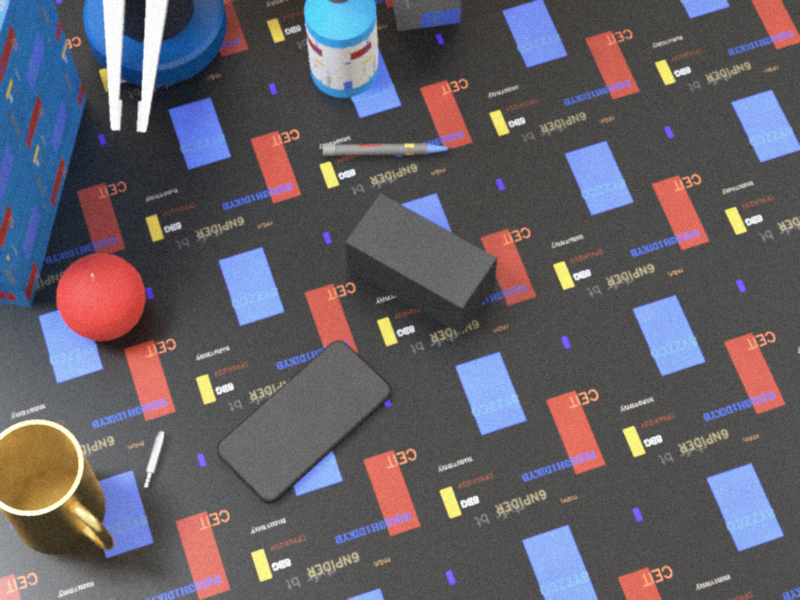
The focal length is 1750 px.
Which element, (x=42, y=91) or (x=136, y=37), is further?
(x=136, y=37)

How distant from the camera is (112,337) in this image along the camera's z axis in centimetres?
156.8

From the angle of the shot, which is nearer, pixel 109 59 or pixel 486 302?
pixel 109 59

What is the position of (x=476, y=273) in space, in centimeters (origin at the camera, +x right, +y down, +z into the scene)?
(6.8, -2.4, 155.9)

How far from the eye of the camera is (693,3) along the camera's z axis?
1.74 m

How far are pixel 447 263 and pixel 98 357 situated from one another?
329mm

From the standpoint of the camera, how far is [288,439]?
154.9 cm

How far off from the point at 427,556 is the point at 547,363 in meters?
0.21

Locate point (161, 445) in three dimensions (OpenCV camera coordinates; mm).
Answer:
(-211, 129, 1550)

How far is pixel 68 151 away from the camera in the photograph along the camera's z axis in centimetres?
166.9

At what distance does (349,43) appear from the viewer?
5.311 ft

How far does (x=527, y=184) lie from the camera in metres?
1.66

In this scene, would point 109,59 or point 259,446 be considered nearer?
point 109,59

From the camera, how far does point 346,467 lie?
154.6cm

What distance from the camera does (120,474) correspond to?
154.6cm

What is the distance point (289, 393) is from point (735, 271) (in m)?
0.43

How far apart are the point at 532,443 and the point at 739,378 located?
198 millimetres
